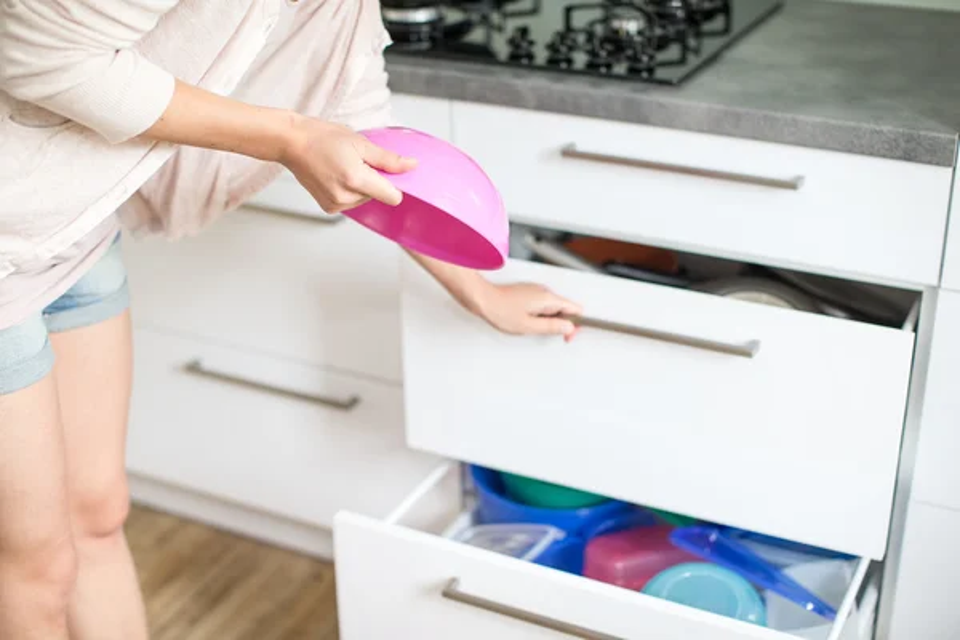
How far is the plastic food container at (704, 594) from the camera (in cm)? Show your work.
Endpoints: (645, 584), (767, 619)
True size ~ 14.5 cm
Apparent size = sqrt((767 - 645)**2 + (619 - 584)**2) = 127 px
Focal length ~ 1320 px
Distance = focal length * true size / apparent size = 1320 * 14.5 / 127 = 150.7 cm
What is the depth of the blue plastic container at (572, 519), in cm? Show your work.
Endpoints: (470, 473), (653, 519)
True size ~ 24.2 cm
Apparent size = sqrt((653 - 470)**2 + (519 - 473)**2) = 189 px
Distance = focal length * true size / apparent size = 1320 * 24.2 / 189 = 169.0 cm
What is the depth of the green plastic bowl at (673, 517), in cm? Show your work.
Endpoints: (648, 508), (699, 521)
True size ~ 6.5 cm
Apparent size = sqrt((699 - 648)**2 + (521 - 508)**2) = 53 px
Distance = focal length * true size / apparent size = 1320 * 6.5 / 53 = 161.9 cm
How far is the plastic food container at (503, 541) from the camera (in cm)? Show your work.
Endpoints: (455, 537), (564, 537)
True size ~ 13.8 cm
Apparent size = 564 - 455 = 109 px
Distance = focal length * true size / apparent size = 1320 * 13.8 / 109 = 167.1 cm
